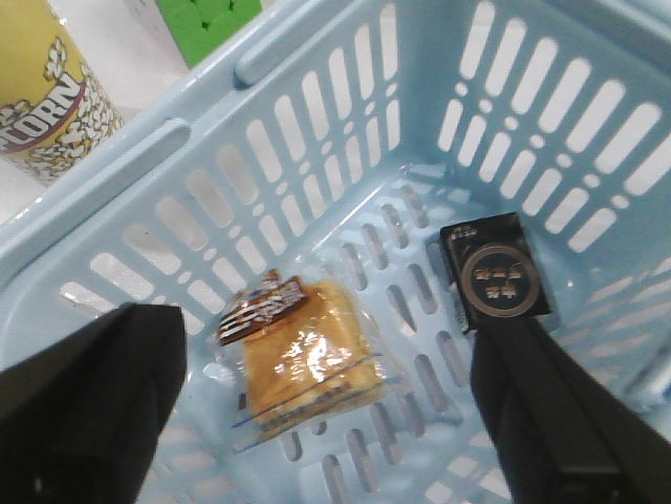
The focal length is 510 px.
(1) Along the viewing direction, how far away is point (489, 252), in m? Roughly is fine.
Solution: 0.34 m
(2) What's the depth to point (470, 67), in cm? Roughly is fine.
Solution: 30 cm
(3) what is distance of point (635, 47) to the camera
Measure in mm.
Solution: 223 mm
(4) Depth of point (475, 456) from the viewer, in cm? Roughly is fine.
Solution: 32 cm
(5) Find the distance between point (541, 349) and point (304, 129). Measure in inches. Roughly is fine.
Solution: 9 in
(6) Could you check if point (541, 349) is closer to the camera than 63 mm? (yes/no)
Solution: no
